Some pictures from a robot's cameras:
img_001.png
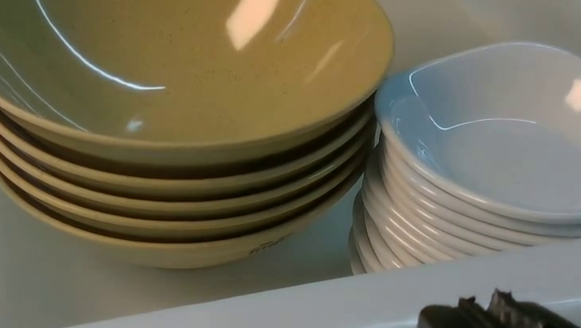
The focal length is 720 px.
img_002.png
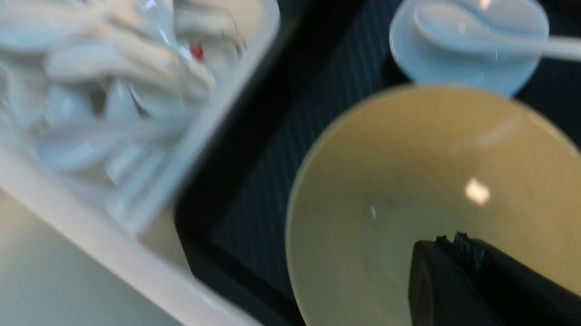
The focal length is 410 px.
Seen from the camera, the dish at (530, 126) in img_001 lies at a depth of 38 centimeters.
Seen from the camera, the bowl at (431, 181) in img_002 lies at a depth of 36 centimeters.
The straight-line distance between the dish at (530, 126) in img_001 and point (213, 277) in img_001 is 20 centimeters.
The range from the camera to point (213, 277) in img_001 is 43 centimeters.
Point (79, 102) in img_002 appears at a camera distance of 41 centimeters.
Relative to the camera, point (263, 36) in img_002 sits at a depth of 37 centimeters.
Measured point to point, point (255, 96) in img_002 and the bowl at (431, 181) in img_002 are 19 centimeters apart.
